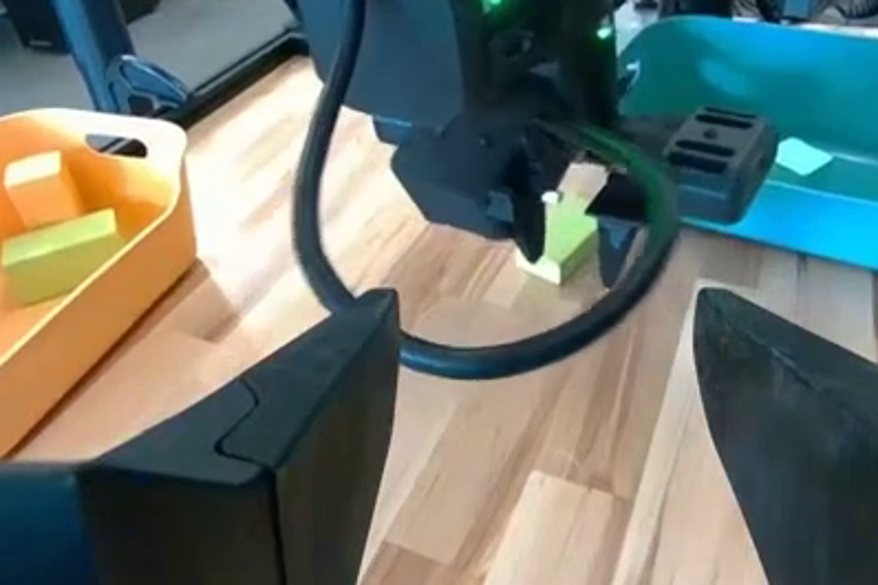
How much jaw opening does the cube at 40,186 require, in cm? 4 centimeters
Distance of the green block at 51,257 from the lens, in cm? 40 centimeters
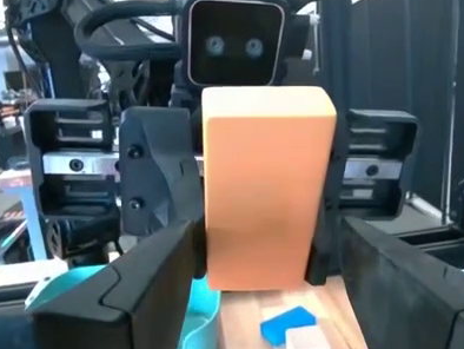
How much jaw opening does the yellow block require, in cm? 3 centimeters
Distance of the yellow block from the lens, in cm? 9 centimeters
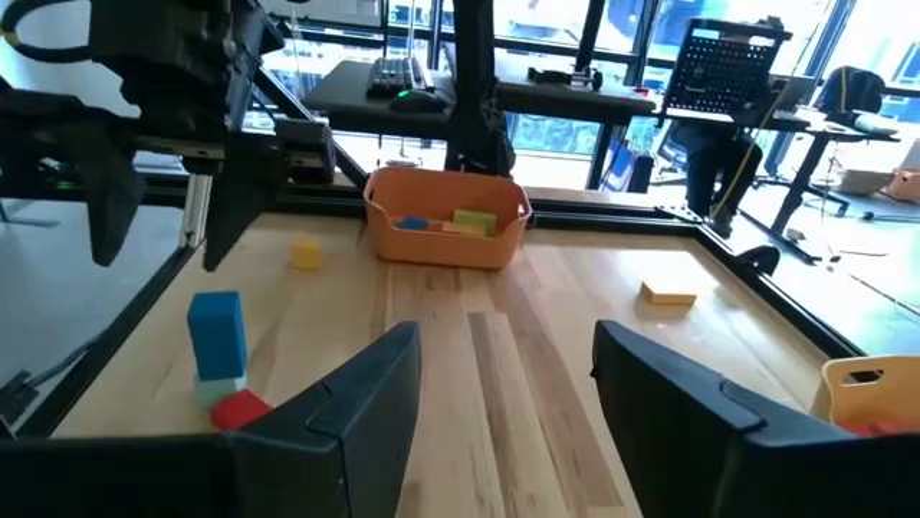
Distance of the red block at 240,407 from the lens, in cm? 35 centimeters
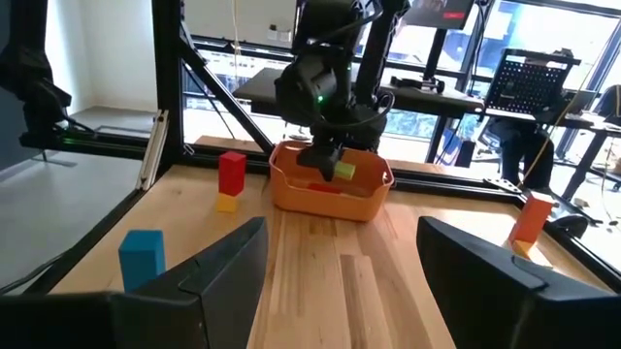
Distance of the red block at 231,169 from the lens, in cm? 47 centimeters
